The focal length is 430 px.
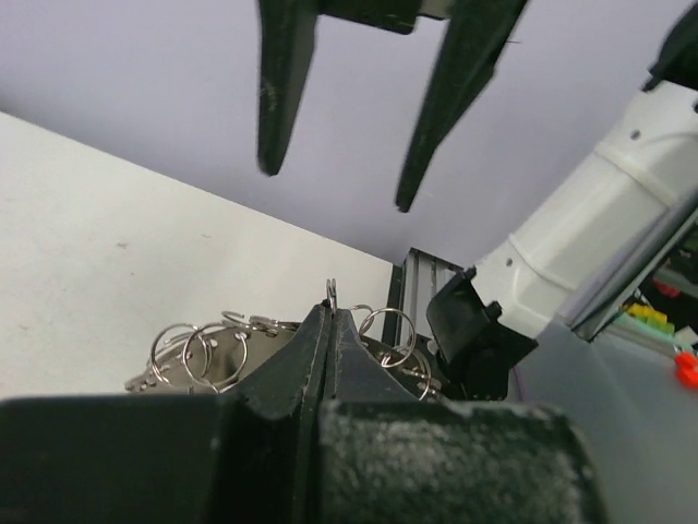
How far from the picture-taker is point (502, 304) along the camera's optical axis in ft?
1.09

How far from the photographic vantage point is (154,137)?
2.189 feet

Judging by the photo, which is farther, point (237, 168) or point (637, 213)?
point (237, 168)

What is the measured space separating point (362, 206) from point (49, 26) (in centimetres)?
52.1

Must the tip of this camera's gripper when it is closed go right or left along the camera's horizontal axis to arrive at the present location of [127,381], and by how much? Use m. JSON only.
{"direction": "left", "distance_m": 0.178}

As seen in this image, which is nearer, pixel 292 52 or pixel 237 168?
pixel 292 52

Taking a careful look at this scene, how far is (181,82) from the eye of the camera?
0.62 meters

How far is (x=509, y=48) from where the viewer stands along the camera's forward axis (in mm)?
526

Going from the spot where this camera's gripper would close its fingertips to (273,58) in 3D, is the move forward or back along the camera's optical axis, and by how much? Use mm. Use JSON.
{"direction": "back", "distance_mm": 24}

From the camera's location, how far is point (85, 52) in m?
0.62

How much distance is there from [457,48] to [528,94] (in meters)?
0.50

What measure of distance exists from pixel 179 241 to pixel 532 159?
481 mm

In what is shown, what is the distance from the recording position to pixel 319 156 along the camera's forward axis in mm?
640

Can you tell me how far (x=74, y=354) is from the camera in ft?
1.18

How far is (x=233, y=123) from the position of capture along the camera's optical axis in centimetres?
63.6

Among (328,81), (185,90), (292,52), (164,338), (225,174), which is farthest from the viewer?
(225,174)

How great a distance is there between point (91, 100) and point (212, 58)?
0.717 ft

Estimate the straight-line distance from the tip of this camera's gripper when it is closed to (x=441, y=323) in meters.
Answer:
0.25

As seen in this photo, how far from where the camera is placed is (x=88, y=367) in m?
0.36

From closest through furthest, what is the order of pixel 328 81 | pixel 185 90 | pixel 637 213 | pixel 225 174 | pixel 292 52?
pixel 292 52 → pixel 637 213 → pixel 328 81 → pixel 185 90 → pixel 225 174

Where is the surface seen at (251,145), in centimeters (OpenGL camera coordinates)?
(-14.4, 18.3, -64.9)

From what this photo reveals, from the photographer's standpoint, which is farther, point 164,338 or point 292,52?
point 164,338

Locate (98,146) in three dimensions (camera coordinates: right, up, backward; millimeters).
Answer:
(-404, 195, -692)

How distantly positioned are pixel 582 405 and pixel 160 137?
71.1 cm

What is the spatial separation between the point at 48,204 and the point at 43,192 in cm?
2.7

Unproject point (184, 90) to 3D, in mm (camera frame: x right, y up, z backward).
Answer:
(-237, 259, -623)

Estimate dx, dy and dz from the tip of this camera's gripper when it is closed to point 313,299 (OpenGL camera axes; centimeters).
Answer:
(-3.5, -2.3, -37.5)
